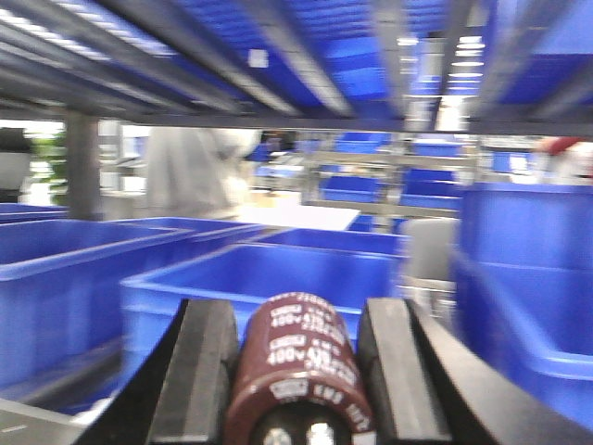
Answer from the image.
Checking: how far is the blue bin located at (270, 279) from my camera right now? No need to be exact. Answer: 34 in
